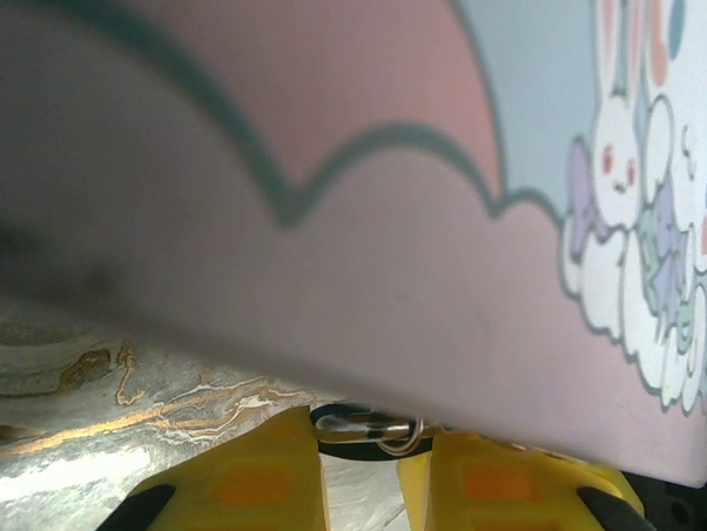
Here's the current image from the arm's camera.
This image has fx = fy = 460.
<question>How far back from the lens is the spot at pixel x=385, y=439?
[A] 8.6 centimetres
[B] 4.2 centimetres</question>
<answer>A</answer>
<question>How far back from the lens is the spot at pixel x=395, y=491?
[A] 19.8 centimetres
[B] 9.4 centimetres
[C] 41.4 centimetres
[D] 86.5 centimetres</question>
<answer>A</answer>
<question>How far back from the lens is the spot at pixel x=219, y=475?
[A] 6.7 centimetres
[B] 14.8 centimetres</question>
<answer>A</answer>
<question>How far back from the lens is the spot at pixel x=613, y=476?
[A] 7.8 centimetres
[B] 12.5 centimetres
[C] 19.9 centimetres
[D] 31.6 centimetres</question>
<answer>B</answer>
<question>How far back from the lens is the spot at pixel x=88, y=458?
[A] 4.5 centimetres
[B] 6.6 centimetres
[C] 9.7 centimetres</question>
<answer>C</answer>
